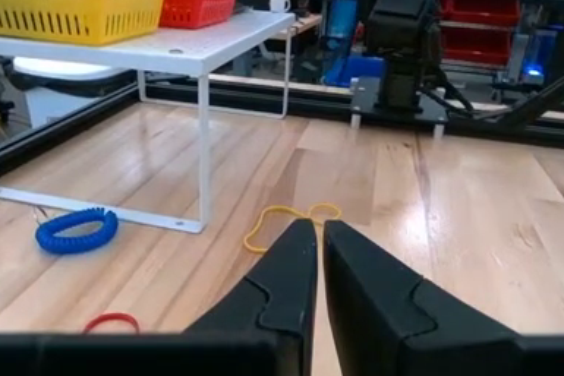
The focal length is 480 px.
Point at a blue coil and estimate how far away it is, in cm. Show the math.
Pixel: (76, 230)
Opposite edges: (38, 241), (117, 223)
Apparent span = √((117 − 38)² + (241 − 223)²) = 81 px
Real span ≈ 5.5 cm
Depth = focal length × real span / apparent span = 480 × 5.5 / 81 = 32.6 cm
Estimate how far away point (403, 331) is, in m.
0.060
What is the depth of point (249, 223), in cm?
39.1
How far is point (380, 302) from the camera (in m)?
0.067
